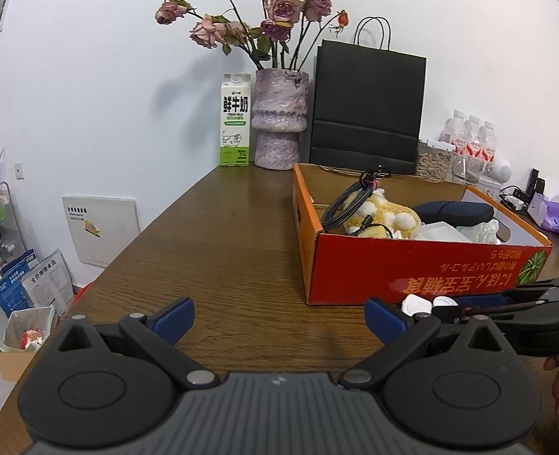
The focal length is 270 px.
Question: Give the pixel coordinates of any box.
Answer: x=408, y=272

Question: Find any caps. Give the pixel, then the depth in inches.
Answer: x=418, y=304, 8 inches

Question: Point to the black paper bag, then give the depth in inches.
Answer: x=366, y=107, 21 inches

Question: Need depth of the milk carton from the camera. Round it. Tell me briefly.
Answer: Approximately 24 inches.

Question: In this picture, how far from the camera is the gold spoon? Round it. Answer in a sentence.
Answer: I'd need a view that shows the gold spoon, and this one doesn't.

